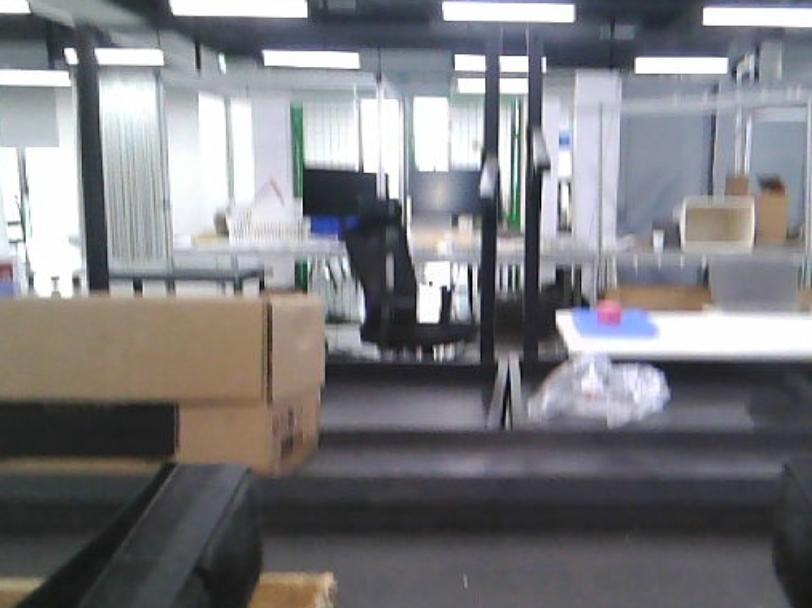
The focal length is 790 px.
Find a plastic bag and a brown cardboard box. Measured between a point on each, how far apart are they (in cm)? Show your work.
Plastic bag: at (598, 388), depth ≈ 169.8 cm
Brown cardboard box: at (263, 436), depth ≈ 98.3 cm
Offset in the image plane ≈ 49.3 cm
Depth offset = 169.8 - 98.3 = 71.5 cm
Straight-line distance = √(offset in the image plane² + depth offset²) = √(49.3² + 71.5²) = 86.8 cm
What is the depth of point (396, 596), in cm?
83.9
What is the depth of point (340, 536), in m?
0.969
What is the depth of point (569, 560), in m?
0.913
